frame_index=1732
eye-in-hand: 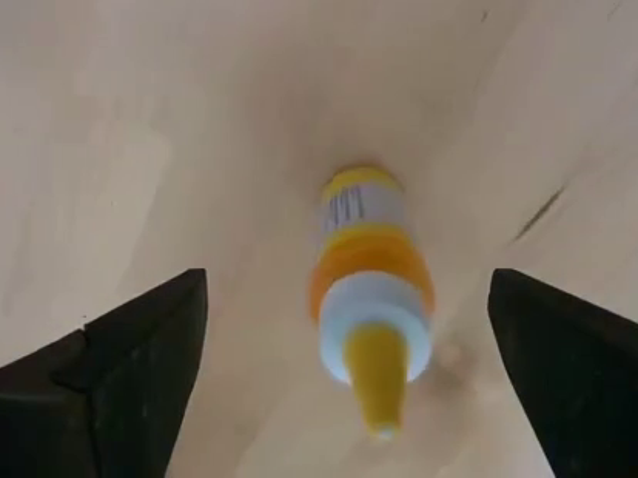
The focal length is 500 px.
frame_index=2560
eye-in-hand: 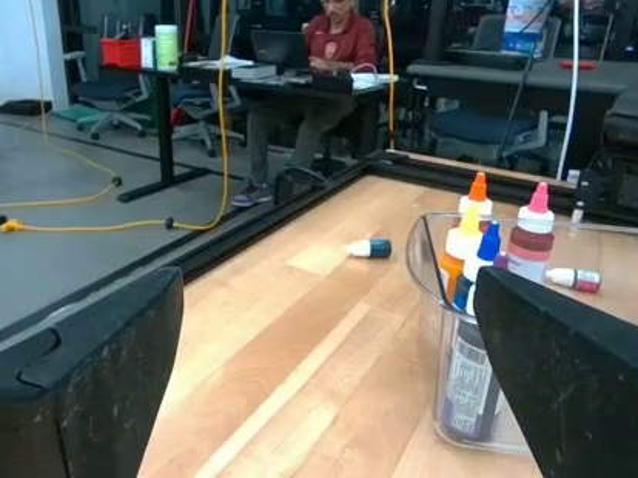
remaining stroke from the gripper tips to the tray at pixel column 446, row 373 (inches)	6.1
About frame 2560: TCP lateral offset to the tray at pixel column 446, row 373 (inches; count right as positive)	3.4
